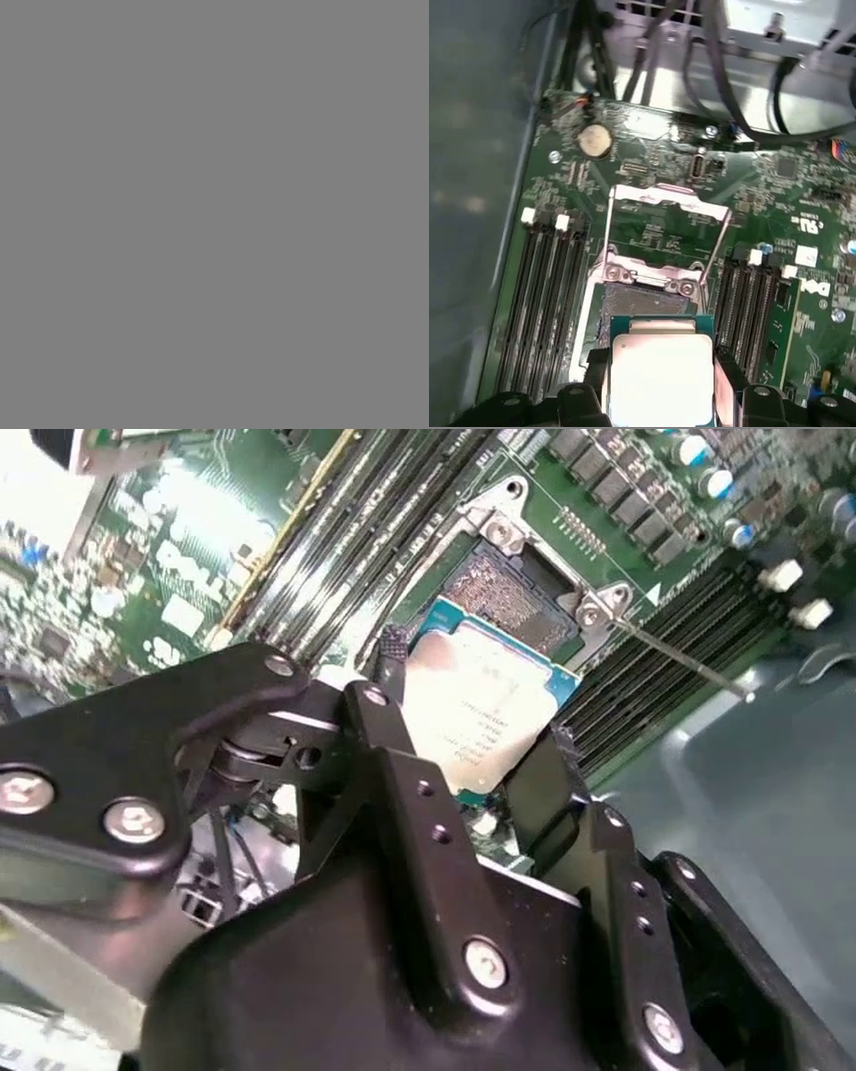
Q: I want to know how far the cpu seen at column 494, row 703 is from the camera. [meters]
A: I'd estimate 0.142 meters.
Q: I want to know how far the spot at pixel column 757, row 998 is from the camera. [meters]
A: I'd estimate 0.085 meters.
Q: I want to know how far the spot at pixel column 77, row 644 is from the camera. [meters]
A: I'd estimate 0.214 meters.
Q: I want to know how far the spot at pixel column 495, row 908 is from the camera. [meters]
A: I'd estimate 0.071 meters.
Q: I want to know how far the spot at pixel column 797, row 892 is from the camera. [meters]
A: I'd estimate 0.153 meters.
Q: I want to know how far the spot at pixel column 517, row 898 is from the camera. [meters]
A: I'd estimate 0.085 meters.
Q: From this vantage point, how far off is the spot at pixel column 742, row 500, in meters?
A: About 0.179 meters from the camera.
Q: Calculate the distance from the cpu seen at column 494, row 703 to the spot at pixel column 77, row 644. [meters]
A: Close to 0.179 meters.
